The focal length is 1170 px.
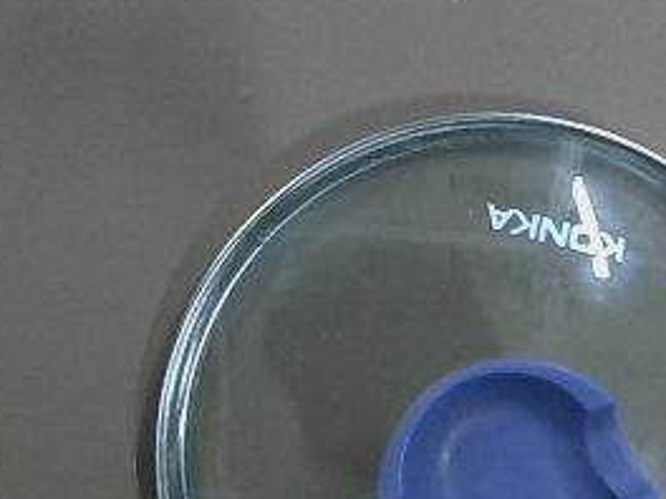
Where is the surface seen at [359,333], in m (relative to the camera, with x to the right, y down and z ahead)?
(0.007, 0.022, 0.308)

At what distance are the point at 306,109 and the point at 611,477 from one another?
0.12 meters

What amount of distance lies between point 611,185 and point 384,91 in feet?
0.21

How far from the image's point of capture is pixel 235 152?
308 mm

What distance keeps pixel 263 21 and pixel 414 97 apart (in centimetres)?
4.4

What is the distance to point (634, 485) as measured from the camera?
10.04 inches

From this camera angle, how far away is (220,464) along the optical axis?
0.31 metres

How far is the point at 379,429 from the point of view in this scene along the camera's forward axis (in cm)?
30.9

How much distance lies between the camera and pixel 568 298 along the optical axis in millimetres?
306

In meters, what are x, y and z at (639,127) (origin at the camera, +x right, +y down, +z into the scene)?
(0.081, -0.032, 0.304)

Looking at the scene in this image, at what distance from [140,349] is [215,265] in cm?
2.9

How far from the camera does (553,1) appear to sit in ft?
0.99

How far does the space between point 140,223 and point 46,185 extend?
25 mm

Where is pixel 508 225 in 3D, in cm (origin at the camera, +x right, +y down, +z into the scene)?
(4.6, -0.6, 30.5)

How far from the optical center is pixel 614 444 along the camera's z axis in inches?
10.11

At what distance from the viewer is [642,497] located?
254 millimetres

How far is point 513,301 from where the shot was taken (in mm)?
306

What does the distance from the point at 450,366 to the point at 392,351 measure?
0.62 inches
